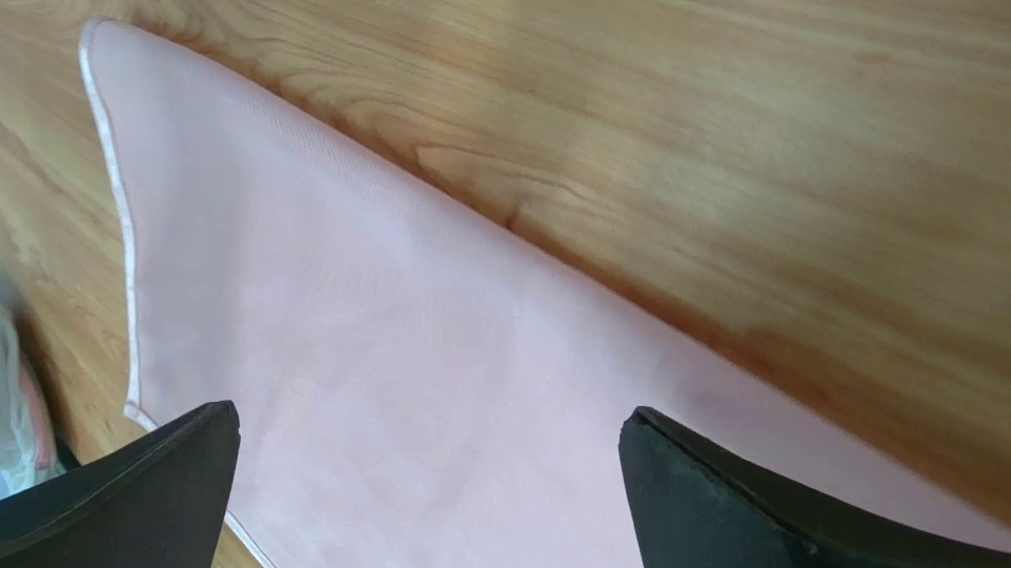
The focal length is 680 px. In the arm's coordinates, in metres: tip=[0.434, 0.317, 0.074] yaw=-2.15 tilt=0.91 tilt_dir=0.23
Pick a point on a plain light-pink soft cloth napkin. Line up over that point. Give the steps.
Plain light-pink soft cloth napkin: pixel (432, 367)
Where the gripper would land: (562, 354)
Offset right in the picture ~ -0.051 m
Offset up in the picture ~ -0.017 m
Picture right, in the arm's axes = (cos(yaw), sin(yaw)) = (cos(-2.15), sin(-2.15)) = (-0.547, -0.837)
Picture up, in the arm's axes = (-sin(yaw), cos(yaw)) = (0.837, -0.547)
Move = offset right * picture right + offset up * picture up = -0.051 * (-0.547, -0.837) + (-0.017) * (0.837, -0.547) = (0.014, 0.052) m
Goal = tip + move = (0.434, 0.317) + (0.014, 0.052) = (0.448, 0.369) m
Distance to move = sqrt(0.014**2 + 0.052**2) = 0.054 m
Lined up before the move (within 0.02 m)? 0.054 >= 0.02, so no
